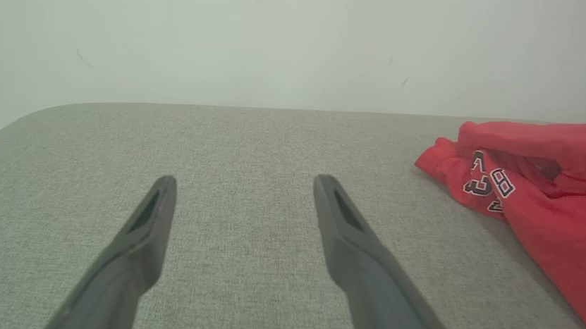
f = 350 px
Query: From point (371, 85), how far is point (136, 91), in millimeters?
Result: 434 mm.
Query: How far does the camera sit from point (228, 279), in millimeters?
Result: 217 mm.
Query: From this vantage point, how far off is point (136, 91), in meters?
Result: 0.611 m.
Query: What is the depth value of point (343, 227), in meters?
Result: 0.090 m.
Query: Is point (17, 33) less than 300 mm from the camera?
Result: No.
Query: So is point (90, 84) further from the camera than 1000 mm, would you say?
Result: No.
